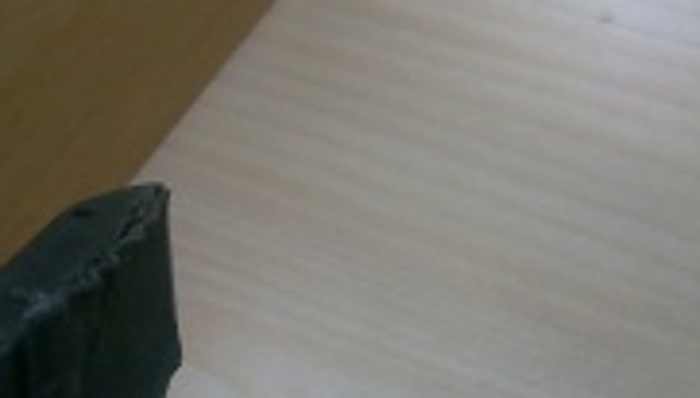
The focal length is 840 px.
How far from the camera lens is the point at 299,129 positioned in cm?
20.3

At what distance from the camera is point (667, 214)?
18.0cm

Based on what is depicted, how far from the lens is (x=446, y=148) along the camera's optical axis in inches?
7.70

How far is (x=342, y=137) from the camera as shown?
0.20 m

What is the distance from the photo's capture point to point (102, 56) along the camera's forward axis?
6.81 inches

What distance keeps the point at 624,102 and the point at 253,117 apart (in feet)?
0.29

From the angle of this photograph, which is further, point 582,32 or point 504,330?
point 582,32

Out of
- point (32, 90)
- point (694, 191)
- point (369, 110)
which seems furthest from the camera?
point (369, 110)

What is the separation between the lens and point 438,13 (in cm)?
22.1

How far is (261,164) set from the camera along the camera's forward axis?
19.8 cm

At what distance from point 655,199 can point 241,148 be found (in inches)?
3.76

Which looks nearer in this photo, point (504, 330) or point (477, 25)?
point (504, 330)

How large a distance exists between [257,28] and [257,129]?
3.4cm

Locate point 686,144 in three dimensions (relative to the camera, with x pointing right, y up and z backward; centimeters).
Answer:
(7.8, 1.3, -19.0)

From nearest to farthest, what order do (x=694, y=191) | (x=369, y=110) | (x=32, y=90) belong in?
(x=32, y=90)
(x=694, y=191)
(x=369, y=110)

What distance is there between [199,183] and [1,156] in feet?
0.16

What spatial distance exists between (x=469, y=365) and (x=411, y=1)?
10.5 cm

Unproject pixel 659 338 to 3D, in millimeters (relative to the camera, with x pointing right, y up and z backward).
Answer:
(62, -28, -165)

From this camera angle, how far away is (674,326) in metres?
0.17

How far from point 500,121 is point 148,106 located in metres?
0.08

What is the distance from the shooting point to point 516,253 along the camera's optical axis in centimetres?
17.8

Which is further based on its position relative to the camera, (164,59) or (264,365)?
(164,59)

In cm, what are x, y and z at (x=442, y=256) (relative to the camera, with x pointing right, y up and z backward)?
(2.0, -1.2, -17.9)
